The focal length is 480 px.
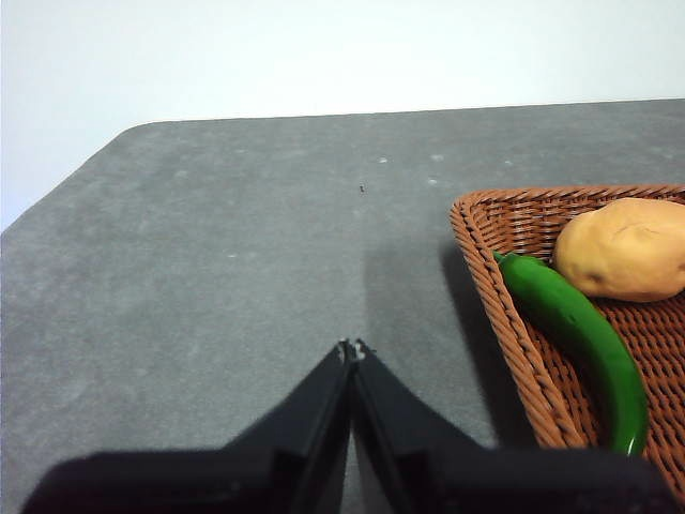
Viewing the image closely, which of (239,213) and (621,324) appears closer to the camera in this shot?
(621,324)

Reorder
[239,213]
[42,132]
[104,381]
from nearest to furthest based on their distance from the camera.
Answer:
1. [104,381]
2. [239,213]
3. [42,132]

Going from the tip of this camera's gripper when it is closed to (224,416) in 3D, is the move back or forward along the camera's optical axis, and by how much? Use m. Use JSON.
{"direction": "forward", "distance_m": 0.144}

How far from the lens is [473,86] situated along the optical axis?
0.738 metres

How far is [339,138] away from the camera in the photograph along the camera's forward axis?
2.142 ft

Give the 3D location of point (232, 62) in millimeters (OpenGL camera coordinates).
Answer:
(-170, 281, -703)

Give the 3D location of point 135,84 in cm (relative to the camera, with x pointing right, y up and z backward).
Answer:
(-31.4, 25.4, -71.3)

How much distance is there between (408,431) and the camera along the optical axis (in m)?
0.084

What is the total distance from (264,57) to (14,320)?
50.2cm

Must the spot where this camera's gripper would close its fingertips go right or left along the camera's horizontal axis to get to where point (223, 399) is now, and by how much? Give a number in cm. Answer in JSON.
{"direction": "left", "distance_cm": 7.3}

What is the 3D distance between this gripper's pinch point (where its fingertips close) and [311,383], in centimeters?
2.2

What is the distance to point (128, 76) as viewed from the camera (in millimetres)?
707

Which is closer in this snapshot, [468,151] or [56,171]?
[468,151]

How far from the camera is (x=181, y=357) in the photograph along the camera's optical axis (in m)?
0.307

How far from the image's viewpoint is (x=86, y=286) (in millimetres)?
377

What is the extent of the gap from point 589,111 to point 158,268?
0.636 metres

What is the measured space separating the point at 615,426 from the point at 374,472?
17.7cm

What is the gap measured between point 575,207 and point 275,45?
0.511 metres

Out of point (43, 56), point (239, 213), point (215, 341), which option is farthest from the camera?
point (43, 56)

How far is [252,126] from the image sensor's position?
0.708 m

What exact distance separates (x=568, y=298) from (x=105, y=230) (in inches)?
15.52

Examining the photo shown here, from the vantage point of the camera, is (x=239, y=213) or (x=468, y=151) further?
(x=468, y=151)

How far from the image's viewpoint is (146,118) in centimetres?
73.9

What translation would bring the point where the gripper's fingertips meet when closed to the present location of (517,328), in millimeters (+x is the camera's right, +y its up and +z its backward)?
(77, -3, -104)

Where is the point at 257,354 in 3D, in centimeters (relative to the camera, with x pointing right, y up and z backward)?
(-5.9, -6.1, -30.6)

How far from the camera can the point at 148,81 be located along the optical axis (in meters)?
0.712

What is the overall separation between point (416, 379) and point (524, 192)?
0.161 metres
